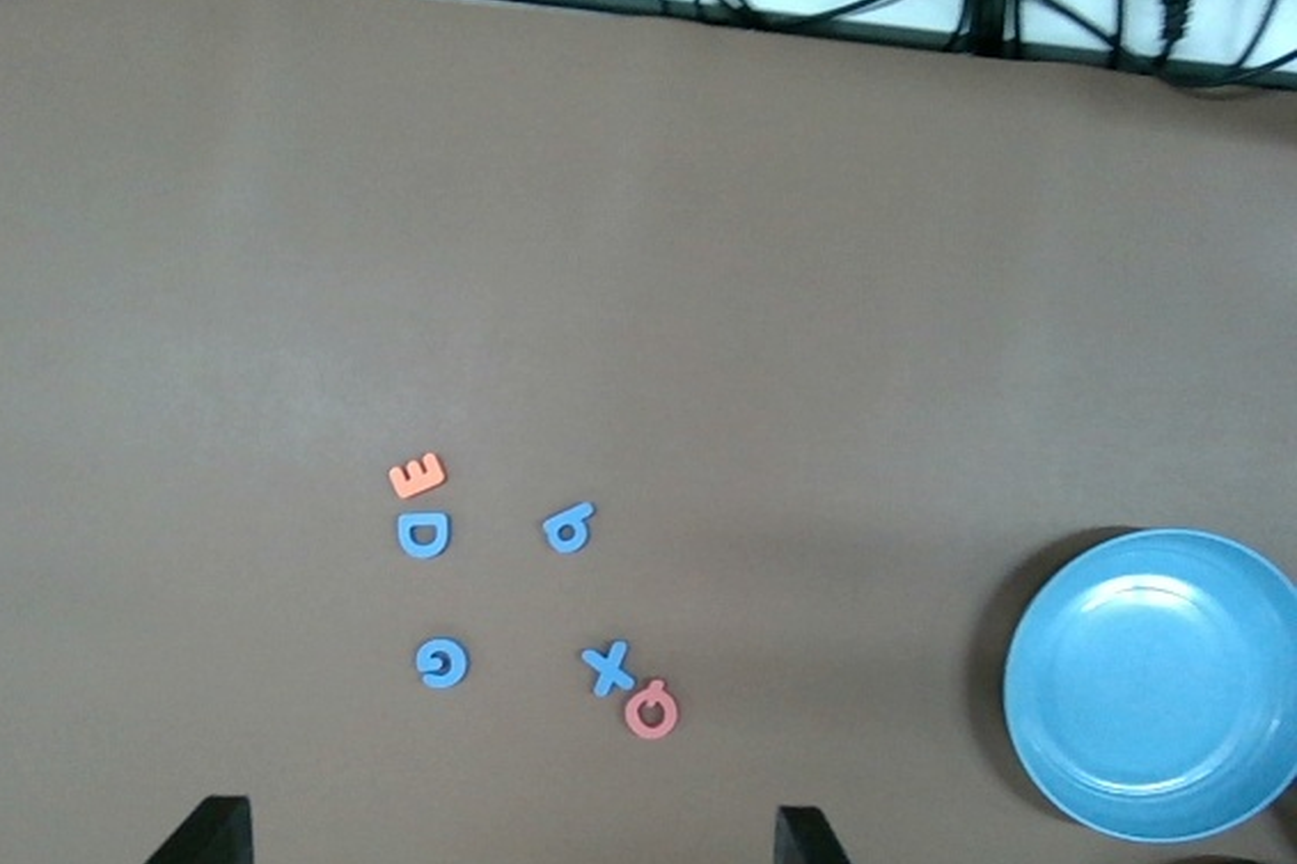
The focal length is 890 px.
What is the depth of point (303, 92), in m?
0.57
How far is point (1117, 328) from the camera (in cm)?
56.2
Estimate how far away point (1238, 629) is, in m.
0.56
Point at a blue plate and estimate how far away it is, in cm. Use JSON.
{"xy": [1151, 661], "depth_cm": 56.6}
